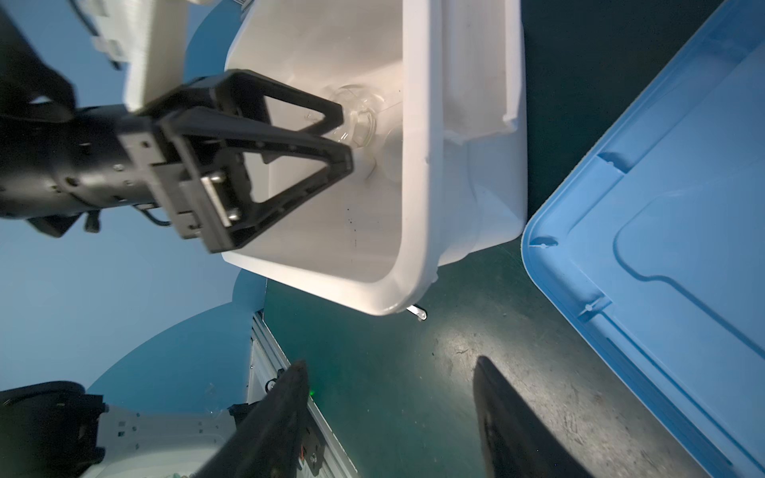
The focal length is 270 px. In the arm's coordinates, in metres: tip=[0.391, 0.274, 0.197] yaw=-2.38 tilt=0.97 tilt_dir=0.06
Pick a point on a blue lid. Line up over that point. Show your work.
Blue lid: at (644, 251)
Where the gripper would land: (549, 300)
Error right in the image ≈ 0.059 m
Error up in the image ≈ 0.038 m
Image right, in the arm's axes = (cos(yaw), sin(yaw)) = (cos(-2.38), sin(-2.38)) = (-0.724, -0.690)
Image up, in the arm's axes = (-sin(yaw), cos(yaw)) = (0.690, -0.724)
Move = error right × image right + error up × image up = 0.059 × (-0.724, -0.690) + 0.038 × (0.690, -0.724) = (-0.016, -0.068) m
Target = tip + move = (0.391, 0.274) + (-0.016, -0.068) = (0.375, 0.206) m
Distance to move = √((-0.016)² + (-0.068)²) = 0.070 m
Already lined up (within 0.02 m)? 0.070 ≥ 0.02, so no
